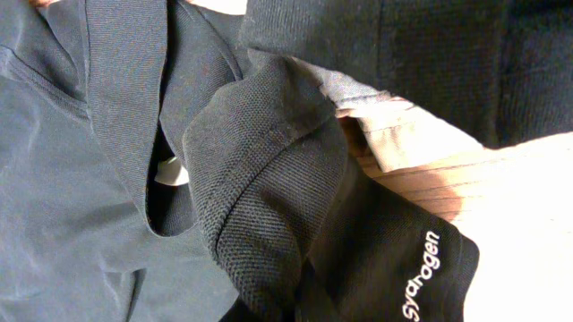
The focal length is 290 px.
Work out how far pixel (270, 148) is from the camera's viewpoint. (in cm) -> 10.2 cm
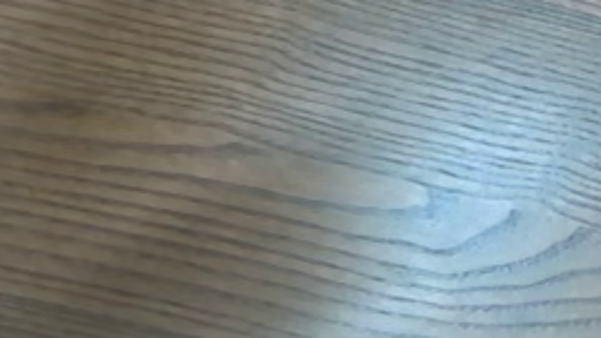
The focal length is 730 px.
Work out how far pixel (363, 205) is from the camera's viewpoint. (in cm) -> 30.5 cm
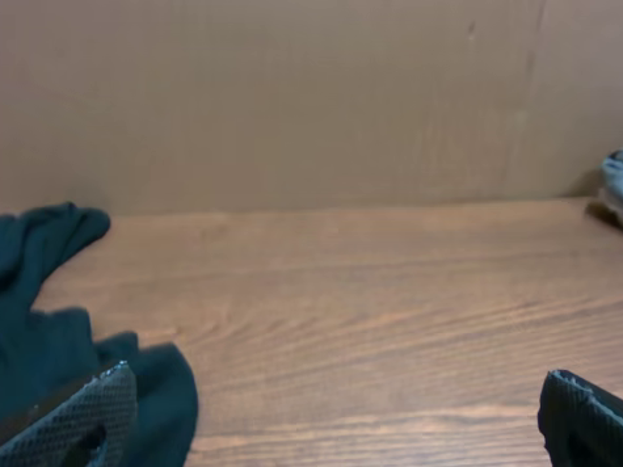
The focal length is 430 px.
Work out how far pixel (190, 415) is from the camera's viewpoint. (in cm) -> 31.8 cm
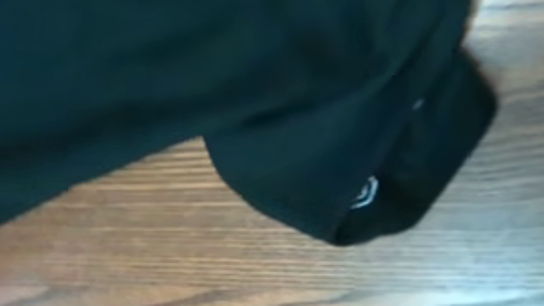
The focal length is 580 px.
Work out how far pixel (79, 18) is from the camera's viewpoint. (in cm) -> 28.2 cm
